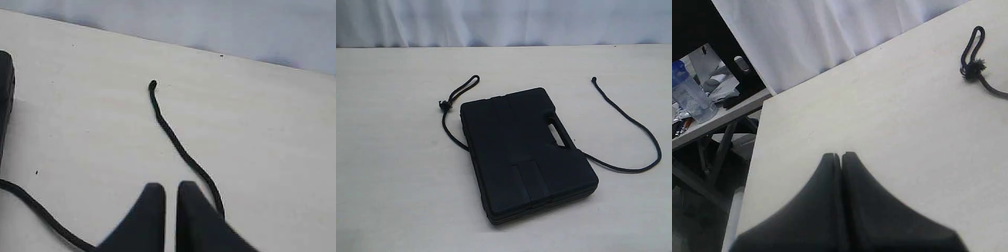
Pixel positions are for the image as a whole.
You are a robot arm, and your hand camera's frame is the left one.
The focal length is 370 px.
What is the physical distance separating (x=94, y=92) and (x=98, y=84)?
0.074 feet

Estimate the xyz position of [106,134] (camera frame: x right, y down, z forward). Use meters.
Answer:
(-0.073, 0.010, 0.431)

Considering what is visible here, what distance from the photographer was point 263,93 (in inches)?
24.24

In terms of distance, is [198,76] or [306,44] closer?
[198,76]

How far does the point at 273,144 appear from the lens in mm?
498

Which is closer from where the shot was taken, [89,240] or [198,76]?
[89,240]

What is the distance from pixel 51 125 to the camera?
41.8cm

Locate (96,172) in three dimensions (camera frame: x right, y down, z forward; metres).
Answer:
(-0.074, 0.048, 0.377)

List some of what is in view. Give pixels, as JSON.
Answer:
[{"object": "cord", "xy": [172, 138]}]

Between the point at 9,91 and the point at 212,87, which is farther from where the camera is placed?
the point at 212,87

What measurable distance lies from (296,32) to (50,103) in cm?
49.1

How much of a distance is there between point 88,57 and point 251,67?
0.309 metres

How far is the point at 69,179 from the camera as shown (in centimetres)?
36.0

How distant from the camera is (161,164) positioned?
1.346ft

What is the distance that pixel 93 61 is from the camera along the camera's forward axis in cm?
57.1

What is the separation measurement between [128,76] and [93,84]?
65 mm

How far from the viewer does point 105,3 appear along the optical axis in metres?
0.676

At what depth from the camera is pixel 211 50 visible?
72.9 centimetres
